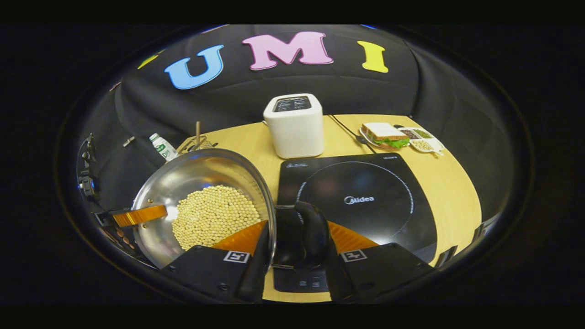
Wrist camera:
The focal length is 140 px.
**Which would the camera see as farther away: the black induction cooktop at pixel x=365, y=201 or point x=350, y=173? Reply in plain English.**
Point x=350, y=173 sits farther back.

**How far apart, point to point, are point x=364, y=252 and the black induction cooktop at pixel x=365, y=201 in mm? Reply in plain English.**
I'd say 154 millimetres.

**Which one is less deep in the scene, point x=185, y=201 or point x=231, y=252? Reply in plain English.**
Point x=231, y=252 is the nearer one.

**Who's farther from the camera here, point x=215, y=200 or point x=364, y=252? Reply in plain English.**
It would be point x=215, y=200.

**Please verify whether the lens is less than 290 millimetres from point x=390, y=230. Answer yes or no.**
yes

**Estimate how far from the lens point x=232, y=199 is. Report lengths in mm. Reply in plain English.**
Approximately 204 millimetres.

